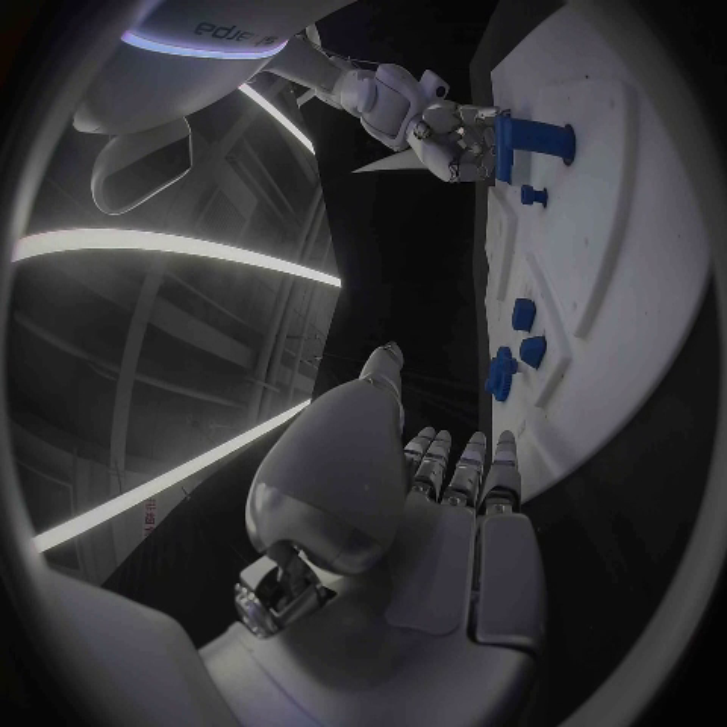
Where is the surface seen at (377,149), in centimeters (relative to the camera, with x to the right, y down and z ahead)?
(6.7, -101.0, 95.5)

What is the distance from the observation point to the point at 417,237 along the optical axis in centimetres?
126.2

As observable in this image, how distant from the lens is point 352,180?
46.01 inches

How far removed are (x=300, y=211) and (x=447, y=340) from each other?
113.05 inches

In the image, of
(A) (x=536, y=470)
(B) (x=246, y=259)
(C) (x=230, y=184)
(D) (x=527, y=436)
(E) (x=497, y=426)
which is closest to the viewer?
(A) (x=536, y=470)

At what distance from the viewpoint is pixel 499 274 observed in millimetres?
218

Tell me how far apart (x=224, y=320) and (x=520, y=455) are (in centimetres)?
254.4

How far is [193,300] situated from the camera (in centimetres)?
160.3

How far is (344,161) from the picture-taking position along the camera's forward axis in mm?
1084

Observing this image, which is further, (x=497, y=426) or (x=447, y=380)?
(x=447, y=380)

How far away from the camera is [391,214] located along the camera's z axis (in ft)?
4.033

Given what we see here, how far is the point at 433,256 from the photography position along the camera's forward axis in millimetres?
1308

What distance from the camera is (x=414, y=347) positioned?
131.0 centimetres

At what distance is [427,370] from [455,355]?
0.584 ft

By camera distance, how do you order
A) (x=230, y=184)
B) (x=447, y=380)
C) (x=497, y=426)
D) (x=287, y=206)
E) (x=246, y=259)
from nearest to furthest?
(x=497, y=426)
(x=447, y=380)
(x=246, y=259)
(x=230, y=184)
(x=287, y=206)

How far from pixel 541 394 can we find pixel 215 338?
2297mm

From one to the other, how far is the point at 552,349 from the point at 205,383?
2.516 m

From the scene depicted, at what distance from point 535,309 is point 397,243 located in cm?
141.9

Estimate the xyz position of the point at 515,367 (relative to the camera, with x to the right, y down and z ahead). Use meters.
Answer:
(0.129, 0.001, 0.151)

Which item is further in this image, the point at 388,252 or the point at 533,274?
the point at 388,252

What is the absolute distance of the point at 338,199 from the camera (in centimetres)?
131.0

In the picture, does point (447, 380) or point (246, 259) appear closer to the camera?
point (447, 380)

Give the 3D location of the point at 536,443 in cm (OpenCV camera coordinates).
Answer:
(12.1, 4.4, 11.3)
